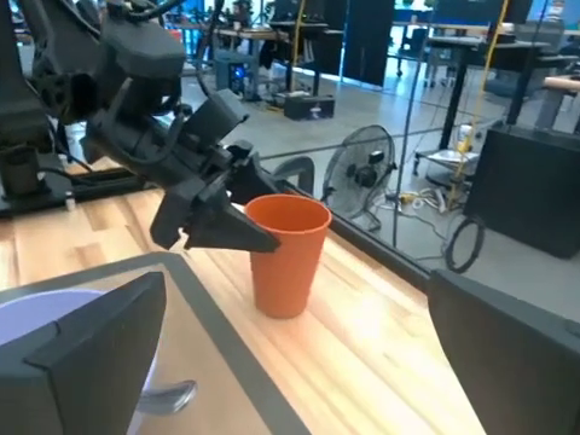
- range to the cup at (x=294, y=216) from gripper tips: 301 mm.
